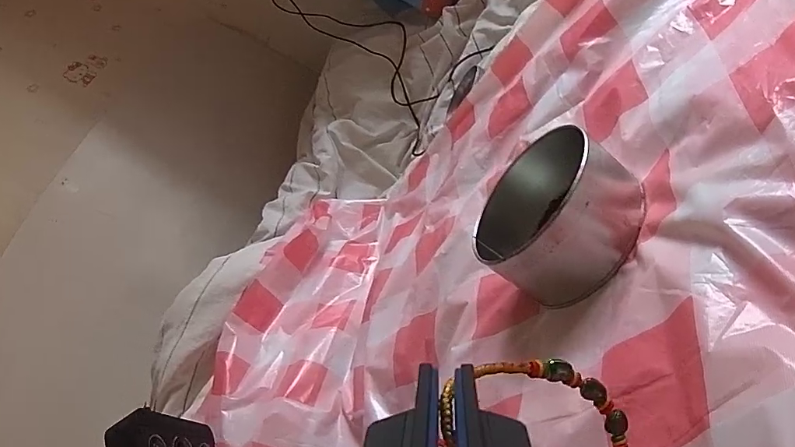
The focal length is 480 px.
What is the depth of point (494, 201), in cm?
31.6
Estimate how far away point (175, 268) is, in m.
0.857
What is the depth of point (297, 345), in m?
0.538
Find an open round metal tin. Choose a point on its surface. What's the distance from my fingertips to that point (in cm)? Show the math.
Where the fingertips would meet: at (448, 396), depth ≈ 12.9 cm
Open round metal tin: at (560, 225), depth ≈ 23.1 cm
Forward = object depth − fingertip depth = 23.1 − 12.9 = 10.2 cm
Right of the fingertips ≈ 5.6 cm
Down from the fingertips ≈ -5.6 cm
Total distance = √(forward² + right² + down²) = √(10.2² + 5.6² + (-5.6)²) = 12.9 cm
